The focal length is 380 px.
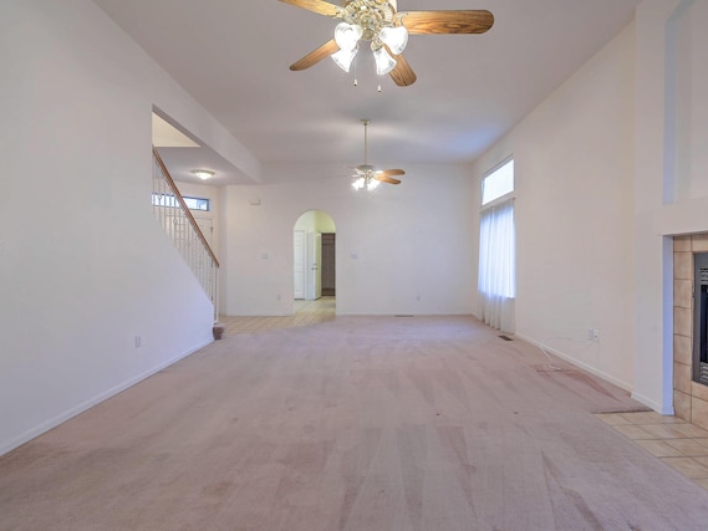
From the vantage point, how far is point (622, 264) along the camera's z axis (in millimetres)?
3156

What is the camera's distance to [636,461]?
2023 millimetres

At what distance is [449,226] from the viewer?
7760 millimetres

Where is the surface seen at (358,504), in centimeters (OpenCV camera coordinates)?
(2, 109, 173)

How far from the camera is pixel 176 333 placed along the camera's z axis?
14.0 ft

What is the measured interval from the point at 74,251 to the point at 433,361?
133 inches

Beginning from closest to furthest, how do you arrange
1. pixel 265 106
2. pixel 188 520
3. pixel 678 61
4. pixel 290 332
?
pixel 188 520
pixel 678 61
pixel 265 106
pixel 290 332

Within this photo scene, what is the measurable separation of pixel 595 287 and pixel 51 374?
4427mm

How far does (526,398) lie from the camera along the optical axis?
9.82ft

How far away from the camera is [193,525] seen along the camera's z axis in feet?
5.28

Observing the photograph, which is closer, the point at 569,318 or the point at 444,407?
the point at 444,407

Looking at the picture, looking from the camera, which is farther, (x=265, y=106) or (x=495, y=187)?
(x=495, y=187)

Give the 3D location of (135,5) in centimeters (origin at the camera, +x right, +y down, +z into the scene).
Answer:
(-168, -200, 297)

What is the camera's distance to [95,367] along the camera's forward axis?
2980 millimetres

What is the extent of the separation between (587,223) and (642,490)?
2.56 meters

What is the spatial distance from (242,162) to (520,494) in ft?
20.2

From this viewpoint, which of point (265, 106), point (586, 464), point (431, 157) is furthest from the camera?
point (431, 157)

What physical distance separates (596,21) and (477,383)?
320 centimetres

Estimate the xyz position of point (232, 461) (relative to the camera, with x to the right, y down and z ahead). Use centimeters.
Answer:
(-67, 109, 212)

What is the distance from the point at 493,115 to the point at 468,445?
4351 mm

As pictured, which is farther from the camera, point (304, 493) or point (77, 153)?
point (77, 153)

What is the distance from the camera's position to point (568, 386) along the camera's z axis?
326 centimetres

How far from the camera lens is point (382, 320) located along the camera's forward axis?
281 inches
